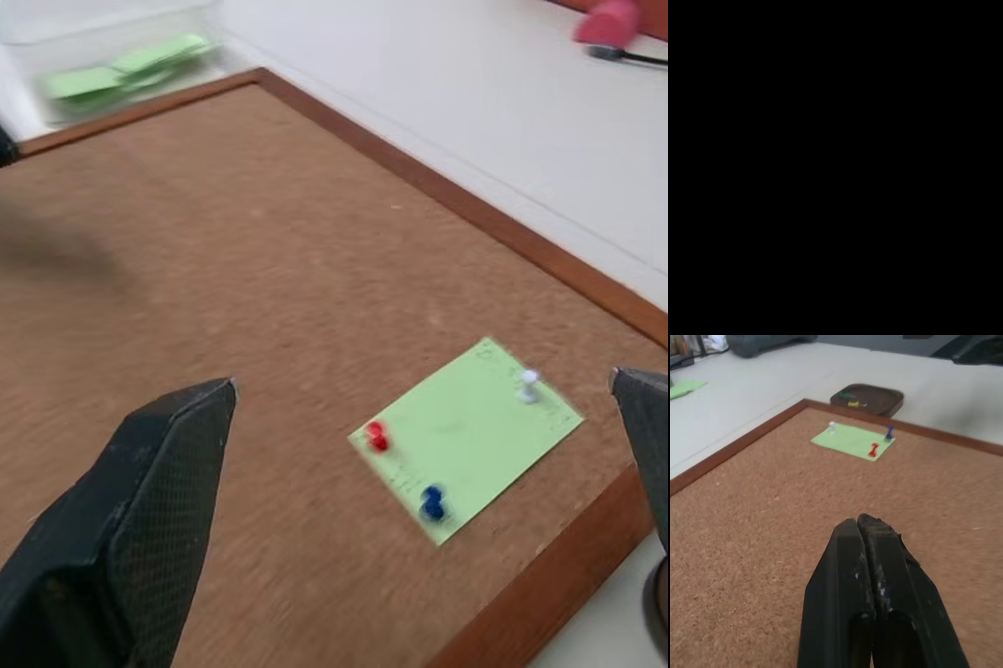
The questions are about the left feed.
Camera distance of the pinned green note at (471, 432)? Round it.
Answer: Around 20 cm.
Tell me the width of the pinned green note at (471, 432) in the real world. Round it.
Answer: Around 7 cm across.
